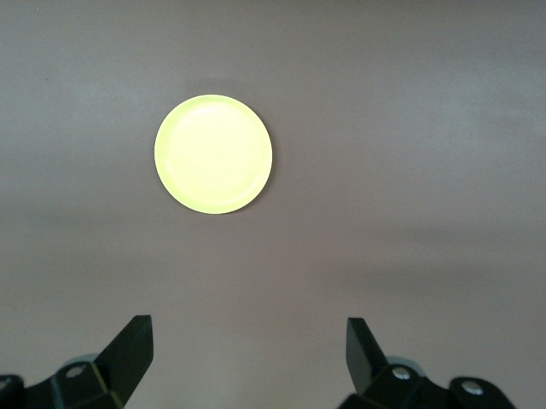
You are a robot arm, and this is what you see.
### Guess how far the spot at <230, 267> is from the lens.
56.6 centimeters

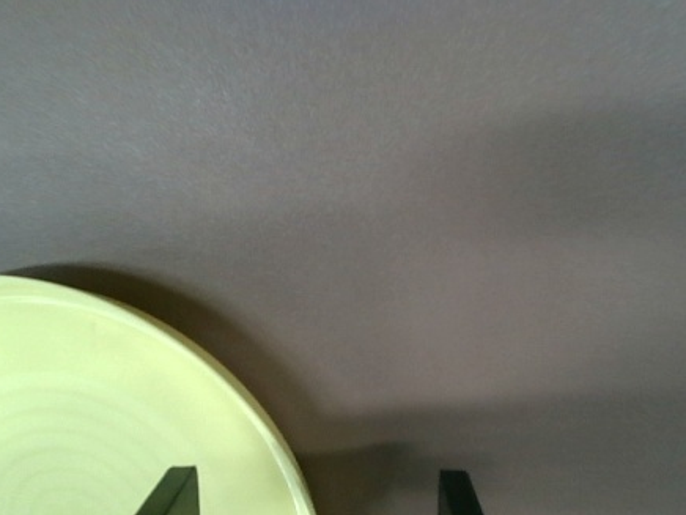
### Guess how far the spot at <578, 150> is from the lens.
14.9 centimeters

